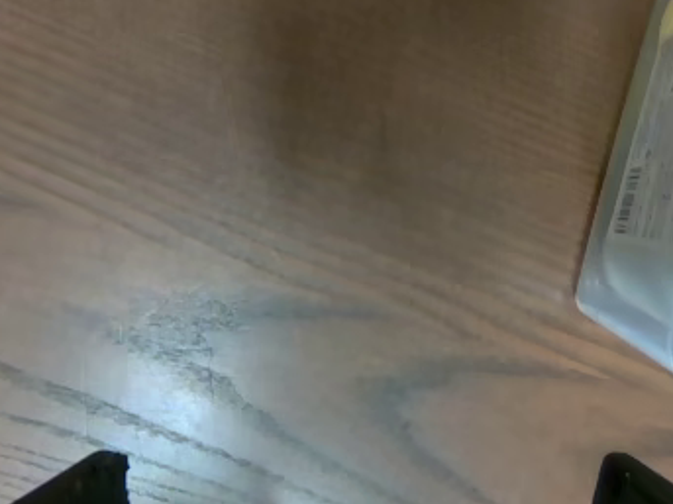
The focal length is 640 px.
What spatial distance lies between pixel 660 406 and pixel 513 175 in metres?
0.13

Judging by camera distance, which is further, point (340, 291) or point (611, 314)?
point (340, 291)

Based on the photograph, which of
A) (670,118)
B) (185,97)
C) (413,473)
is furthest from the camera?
(413,473)

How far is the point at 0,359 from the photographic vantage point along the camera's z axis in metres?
0.26

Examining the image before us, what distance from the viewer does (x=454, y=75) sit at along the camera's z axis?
260mm

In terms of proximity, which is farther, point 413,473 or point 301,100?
point 413,473

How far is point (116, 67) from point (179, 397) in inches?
5.29

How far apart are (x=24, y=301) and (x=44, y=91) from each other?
0.08 metres

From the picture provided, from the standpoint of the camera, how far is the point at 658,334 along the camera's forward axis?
0.637ft

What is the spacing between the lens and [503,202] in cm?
26.8

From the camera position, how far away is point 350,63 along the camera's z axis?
0.841 feet

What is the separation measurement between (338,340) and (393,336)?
2.3 centimetres

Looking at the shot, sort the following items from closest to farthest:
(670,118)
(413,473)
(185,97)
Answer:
1. (670,118)
2. (185,97)
3. (413,473)

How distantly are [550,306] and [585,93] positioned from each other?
0.09m

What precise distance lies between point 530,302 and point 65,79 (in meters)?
0.21

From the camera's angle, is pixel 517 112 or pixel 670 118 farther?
pixel 517 112

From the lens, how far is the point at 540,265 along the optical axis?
0.895 ft

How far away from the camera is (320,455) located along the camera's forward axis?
0.27m

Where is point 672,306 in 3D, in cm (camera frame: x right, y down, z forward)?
(10.0, 1.6, 18.6)

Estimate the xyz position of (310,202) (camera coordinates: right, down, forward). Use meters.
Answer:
(-0.010, -0.020, 0.261)

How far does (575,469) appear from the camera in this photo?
0.936ft

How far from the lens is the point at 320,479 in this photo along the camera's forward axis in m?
0.28

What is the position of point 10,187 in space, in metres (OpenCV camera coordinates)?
(-0.127, -0.025, 0.251)
